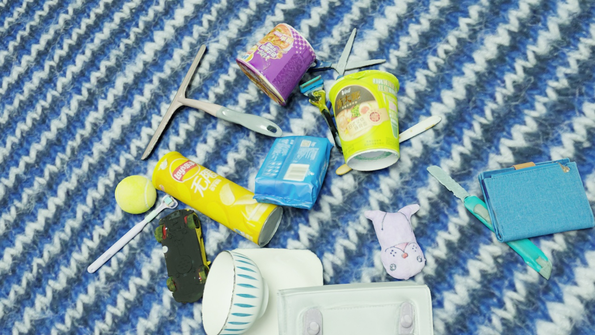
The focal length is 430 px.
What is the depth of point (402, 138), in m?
0.677
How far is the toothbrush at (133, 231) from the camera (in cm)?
72.7
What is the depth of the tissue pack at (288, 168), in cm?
66.3
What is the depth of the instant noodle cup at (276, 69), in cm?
70.9
